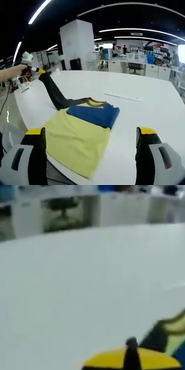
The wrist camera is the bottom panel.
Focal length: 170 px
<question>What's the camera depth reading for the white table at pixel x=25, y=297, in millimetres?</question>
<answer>About 530 millimetres.</answer>
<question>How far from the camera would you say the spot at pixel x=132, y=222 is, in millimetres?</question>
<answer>About 2469 millimetres.</answer>
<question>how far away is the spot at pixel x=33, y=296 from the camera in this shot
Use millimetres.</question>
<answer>About 533 millimetres.</answer>
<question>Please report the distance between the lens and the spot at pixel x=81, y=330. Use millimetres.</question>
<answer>About 435 millimetres.</answer>
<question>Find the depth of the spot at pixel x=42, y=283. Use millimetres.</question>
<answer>About 586 millimetres.</answer>
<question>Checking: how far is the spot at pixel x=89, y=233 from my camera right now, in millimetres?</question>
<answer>About 936 millimetres.</answer>
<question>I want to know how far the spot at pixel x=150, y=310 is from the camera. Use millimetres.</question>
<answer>About 483 millimetres.</answer>
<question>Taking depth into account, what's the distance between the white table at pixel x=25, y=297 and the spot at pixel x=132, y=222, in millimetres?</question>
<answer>About 2277 millimetres.</answer>
